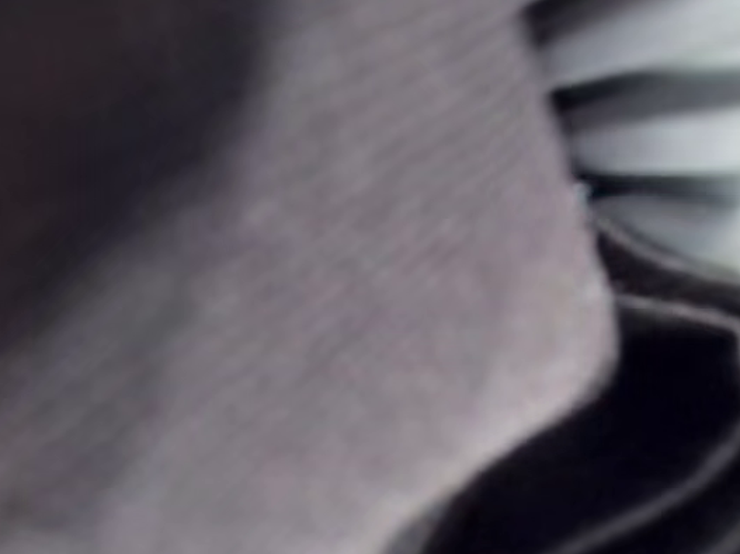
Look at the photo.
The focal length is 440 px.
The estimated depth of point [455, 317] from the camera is 61mm.
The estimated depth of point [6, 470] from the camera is 51mm.
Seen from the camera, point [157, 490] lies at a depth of 58mm.
